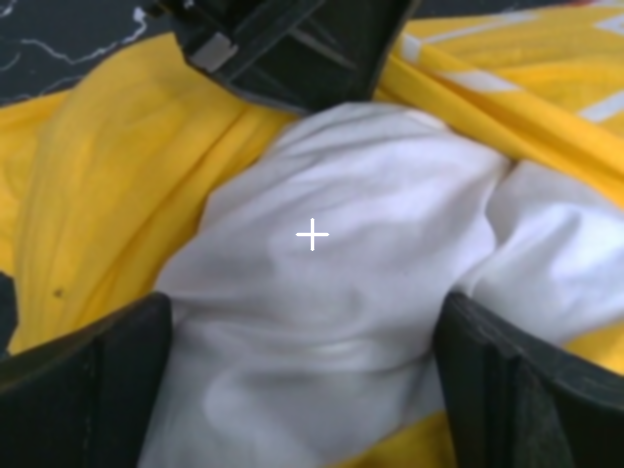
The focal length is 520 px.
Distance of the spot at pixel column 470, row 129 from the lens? around 0.169 m
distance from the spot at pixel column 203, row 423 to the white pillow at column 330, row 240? around 0.061 m
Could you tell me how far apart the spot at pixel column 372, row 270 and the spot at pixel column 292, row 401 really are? around 0.042 m
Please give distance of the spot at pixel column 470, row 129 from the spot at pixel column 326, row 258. around 0.067 m
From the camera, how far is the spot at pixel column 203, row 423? around 0.139 m
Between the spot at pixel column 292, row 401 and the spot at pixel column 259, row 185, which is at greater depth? the spot at pixel column 259, row 185
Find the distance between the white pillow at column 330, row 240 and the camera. around 0.149 m
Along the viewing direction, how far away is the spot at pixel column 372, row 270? around 0.144 m
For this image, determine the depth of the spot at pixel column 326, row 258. around 0.147 m
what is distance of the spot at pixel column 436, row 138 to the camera around 0.162 m
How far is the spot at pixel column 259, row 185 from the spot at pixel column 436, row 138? around 0.058 m
